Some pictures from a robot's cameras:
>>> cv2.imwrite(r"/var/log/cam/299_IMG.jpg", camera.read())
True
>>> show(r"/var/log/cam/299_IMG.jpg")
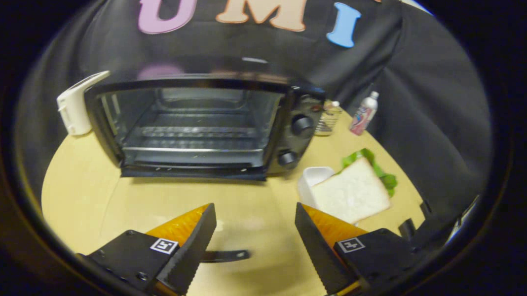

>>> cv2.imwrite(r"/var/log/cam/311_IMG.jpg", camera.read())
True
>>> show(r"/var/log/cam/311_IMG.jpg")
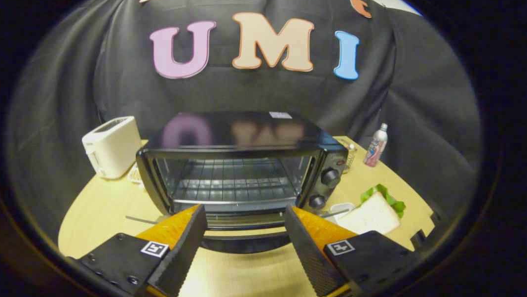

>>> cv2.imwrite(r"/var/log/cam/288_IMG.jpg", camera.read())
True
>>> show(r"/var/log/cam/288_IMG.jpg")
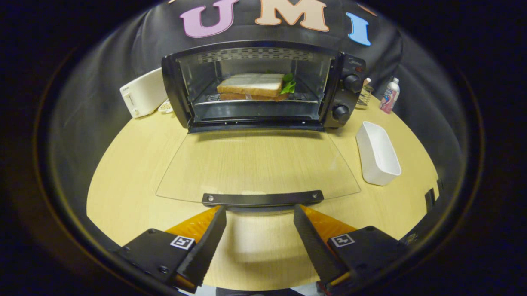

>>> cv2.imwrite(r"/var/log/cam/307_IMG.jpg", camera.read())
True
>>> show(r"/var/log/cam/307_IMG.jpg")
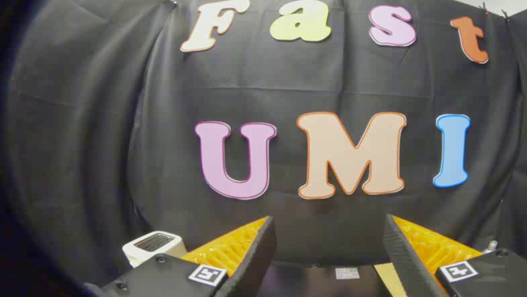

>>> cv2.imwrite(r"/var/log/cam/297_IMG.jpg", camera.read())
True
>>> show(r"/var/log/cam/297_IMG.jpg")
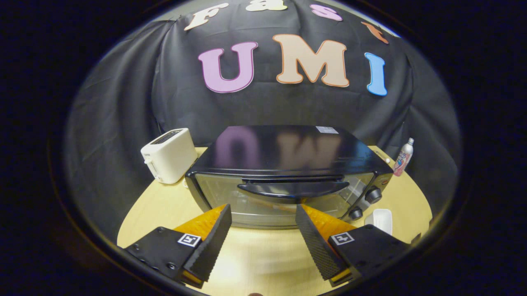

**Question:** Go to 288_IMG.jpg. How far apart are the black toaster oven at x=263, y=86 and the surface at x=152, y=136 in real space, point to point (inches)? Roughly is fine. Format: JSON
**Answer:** {"value_in": 12}

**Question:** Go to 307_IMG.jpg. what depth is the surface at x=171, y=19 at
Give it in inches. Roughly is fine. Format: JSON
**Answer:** {"value_in": 33}

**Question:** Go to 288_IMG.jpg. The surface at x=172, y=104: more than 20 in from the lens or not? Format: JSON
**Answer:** {"value": false}

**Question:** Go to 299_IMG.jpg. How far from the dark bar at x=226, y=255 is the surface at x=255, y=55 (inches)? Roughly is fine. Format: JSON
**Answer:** {"value_in": 29}

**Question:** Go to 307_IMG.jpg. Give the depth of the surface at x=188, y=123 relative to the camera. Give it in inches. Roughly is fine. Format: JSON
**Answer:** {"value_in": 31}

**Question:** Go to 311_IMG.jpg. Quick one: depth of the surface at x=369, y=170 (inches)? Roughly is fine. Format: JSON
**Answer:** {"value_in": 20}

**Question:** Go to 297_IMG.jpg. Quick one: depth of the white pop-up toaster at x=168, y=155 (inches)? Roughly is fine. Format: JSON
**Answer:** {"value_in": 14}

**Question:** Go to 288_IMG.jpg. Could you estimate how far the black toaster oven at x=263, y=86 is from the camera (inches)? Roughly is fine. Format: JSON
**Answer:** {"value_in": 9}

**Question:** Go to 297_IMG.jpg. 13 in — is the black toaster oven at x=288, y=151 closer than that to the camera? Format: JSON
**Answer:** {"value": true}

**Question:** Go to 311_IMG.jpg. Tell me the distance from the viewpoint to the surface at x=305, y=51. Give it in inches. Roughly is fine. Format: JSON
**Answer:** {"value_in": 23}

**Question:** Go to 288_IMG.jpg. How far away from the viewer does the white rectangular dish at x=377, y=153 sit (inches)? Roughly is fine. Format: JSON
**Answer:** {"value_in": 9}

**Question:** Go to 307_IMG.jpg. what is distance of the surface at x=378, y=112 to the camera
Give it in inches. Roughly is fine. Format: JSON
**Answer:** {"value_in": 25}

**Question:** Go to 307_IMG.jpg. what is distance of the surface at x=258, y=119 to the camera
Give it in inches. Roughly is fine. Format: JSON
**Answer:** {"value_in": 29}

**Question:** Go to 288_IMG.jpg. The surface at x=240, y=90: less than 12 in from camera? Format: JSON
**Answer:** {"value": true}

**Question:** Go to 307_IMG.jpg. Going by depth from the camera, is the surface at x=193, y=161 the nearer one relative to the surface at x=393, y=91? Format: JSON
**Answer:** {"value": false}

